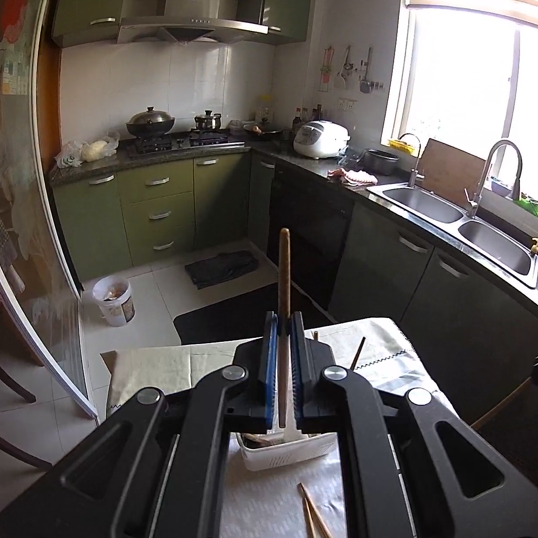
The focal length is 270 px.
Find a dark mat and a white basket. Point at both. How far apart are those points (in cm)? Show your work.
Dark mat: at (220, 268), depth ~ 181.0 cm
White basket: at (287, 451), depth ~ 23.3 cm
Difference in the image plane ~ 43.8 cm
Depth difference = 181.0 - 23.3 = 157.7 cm
Total distance = sqrt(difference in the image plane**2 + depth difference**2) = sqrt(43.8**2 + 157.7**2) = 163.7 cm
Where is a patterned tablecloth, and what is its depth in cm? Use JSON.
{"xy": [160, 367], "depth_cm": 42.4}
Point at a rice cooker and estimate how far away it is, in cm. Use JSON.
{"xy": [322, 138], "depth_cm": 139.8}
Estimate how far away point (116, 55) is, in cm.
120.7
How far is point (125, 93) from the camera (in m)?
1.410
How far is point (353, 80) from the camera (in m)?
1.475
